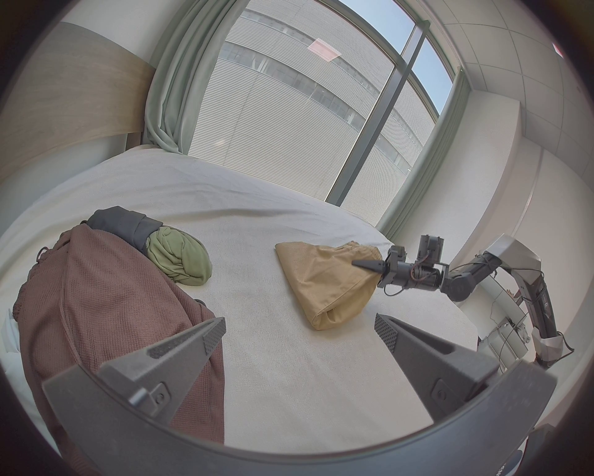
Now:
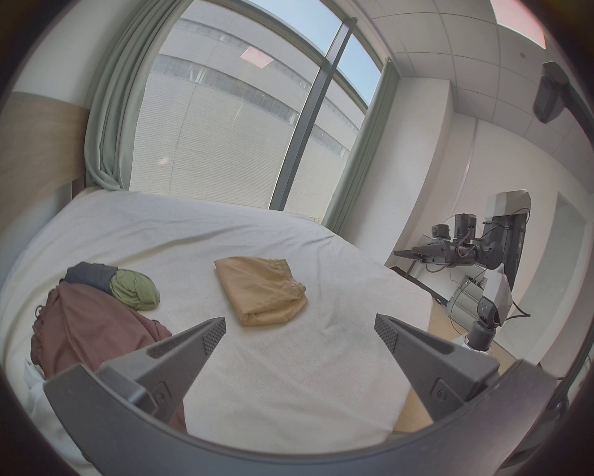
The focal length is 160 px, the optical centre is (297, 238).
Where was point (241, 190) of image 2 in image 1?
[301, 177]
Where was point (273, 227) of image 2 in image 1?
[333, 220]
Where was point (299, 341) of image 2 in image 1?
[371, 358]
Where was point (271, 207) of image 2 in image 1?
[328, 201]
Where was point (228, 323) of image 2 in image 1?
[295, 322]
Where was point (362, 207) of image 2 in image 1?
[419, 219]
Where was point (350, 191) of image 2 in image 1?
[410, 200]
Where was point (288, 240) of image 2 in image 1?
[350, 238]
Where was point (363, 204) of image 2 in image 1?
[421, 217]
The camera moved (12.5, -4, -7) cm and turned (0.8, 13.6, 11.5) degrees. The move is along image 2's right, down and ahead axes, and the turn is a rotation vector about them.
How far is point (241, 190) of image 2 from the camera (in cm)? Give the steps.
In image 1: (301, 177)
Lens distortion: small
Without the rotation = (301, 177) rotated by (-0.8, -13.6, -11.5) degrees = (250, 182)
Disparity in x = 250 − 241 = 9 px, too small to triangulate
Estimated depth ≈ 137.1 cm
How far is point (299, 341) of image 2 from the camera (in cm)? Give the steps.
In image 1: (371, 358)
Lens distortion: too large to triangulate
Estimated depth ≈ 35.6 cm
